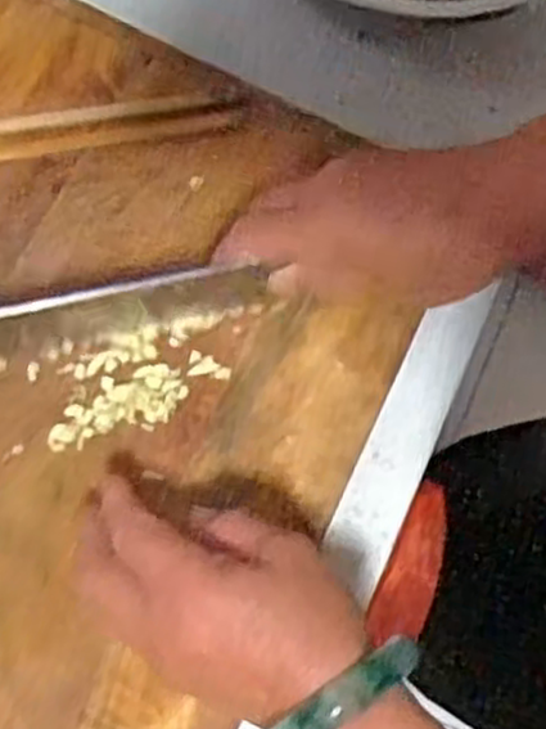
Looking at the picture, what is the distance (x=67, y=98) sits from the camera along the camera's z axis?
0.48 metres

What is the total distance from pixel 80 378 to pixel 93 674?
0.451 ft

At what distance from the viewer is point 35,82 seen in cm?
48.1

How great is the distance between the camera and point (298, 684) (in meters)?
0.34

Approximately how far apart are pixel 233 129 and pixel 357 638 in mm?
265

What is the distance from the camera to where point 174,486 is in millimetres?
450

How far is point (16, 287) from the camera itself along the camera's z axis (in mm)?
470

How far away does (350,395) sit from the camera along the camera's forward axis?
468 millimetres

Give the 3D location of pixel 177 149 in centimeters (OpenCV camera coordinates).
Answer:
(-4.9, -11.1, 48.0)

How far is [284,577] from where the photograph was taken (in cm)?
35.5

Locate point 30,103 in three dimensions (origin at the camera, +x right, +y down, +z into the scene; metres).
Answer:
(-0.125, -0.134, 0.479)

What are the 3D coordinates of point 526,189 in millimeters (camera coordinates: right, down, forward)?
(96, -67, 359)

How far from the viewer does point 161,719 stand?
43.7 centimetres

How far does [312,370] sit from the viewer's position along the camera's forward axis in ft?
1.53
